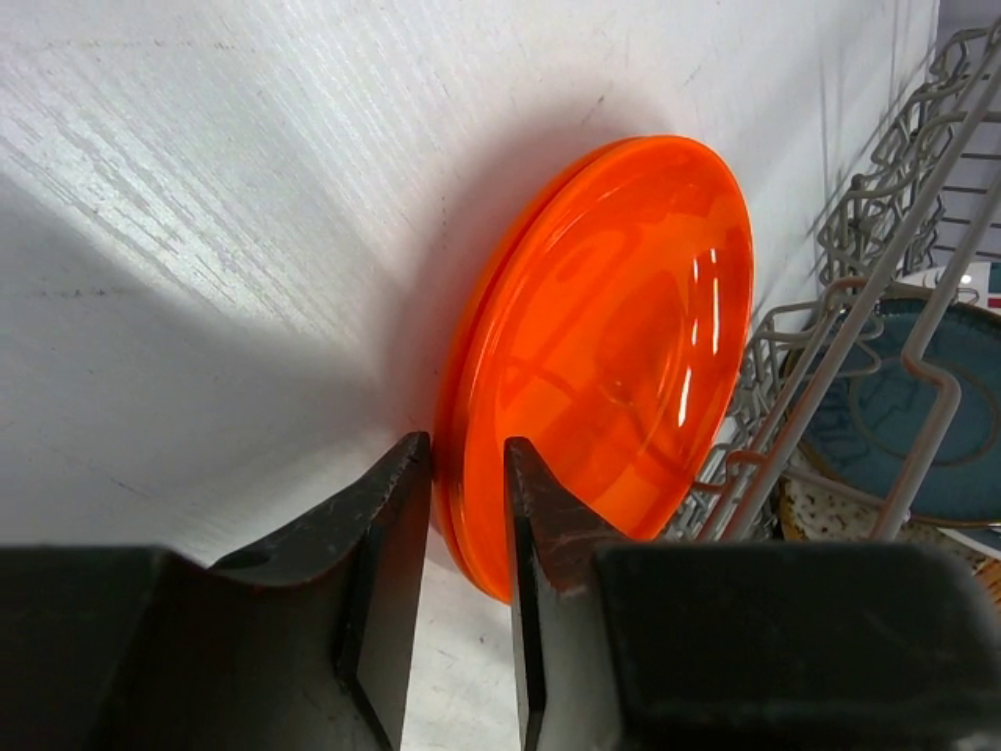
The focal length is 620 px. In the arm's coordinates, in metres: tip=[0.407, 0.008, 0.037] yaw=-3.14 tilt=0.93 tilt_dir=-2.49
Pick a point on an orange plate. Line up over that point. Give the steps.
Orange plate: pixel (602, 359)
Going straight down, the gripper lands at: (453, 444)
Error right in the image ≈ 0.078 m
Error up in the image ≈ -0.001 m
Image right, in the arm's axes = (cos(yaw), sin(yaw)) = (cos(-3.14), sin(-3.14)) = (-1.000, -0.002)
Image up, in the arm's axes = (-sin(yaw), cos(yaw)) = (0.002, -1.000)
Move = error right × image right + error up × image up = 0.078 × (-1.000, -0.002) + (-0.001) × (0.002, -1.000) = (-0.078, 0.001) m
Goal = tip + move = (0.407, 0.008) + (-0.078, 0.001) = (0.329, 0.009) m
Distance to move = √((-0.078)² + 0.001²) = 0.078 m
Lined up to begin with (within 0.02 m)? 0.078 ≥ 0.02, so no
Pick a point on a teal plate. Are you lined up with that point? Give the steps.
Teal plate: pixel (861, 434)
Going straight down, the gripper lands at: (453, 444)
Error right in the image ≈ 0.257 m
Error up in the image ≈ -0.077 m
Image right, in the arm's axes = (cos(yaw), sin(yaw)) = (cos(-3.14), sin(-3.14)) = (-1.000, -0.002)
Image up, in the arm's axes = (-sin(yaw), cos(yaw)) = (0.002, -1.000)
Move = error right × image right + error up × image up = 0.257 × (-1.000, -0.002) + (-0.077) × (0.002, -1.000) = (-0.257, 0.076) m
Goal = tip + move = (0.407, 0.008) + (-0.257, 0.076) = (0.150, 0.084) m
Distance to move = √((-0.257)² + 0.076²) = 0.268 m
Lined up (within 0.02 m)? 0.268 ≥ 0.02, so no
